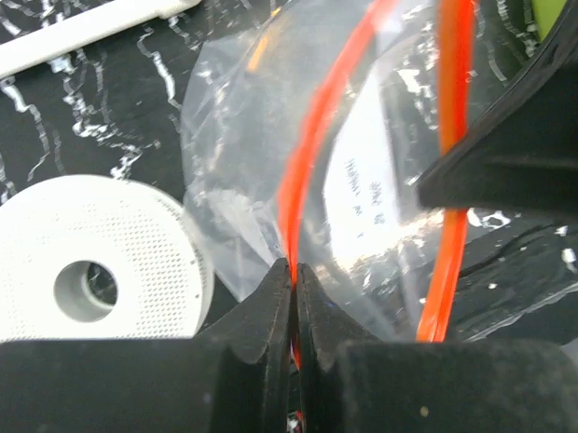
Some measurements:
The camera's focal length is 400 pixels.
By my estimate, pixel (31, 45) is 29.8 centimeters from the camera.
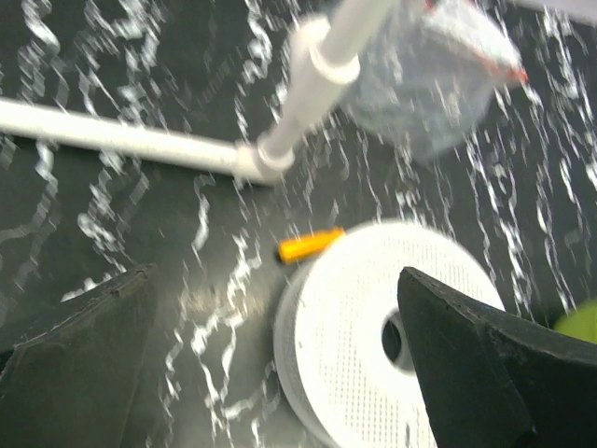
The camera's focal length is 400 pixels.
By my estimate, pixel (304, 224) is 40.4 centimeters from the camera.
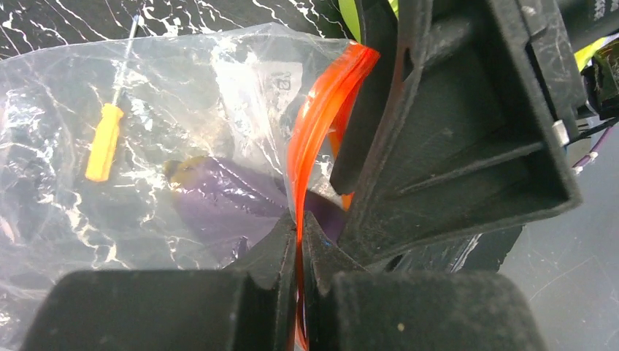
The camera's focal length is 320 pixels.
By my estimate, pixel (588, 247) is 44.7 centimeters from the camera.
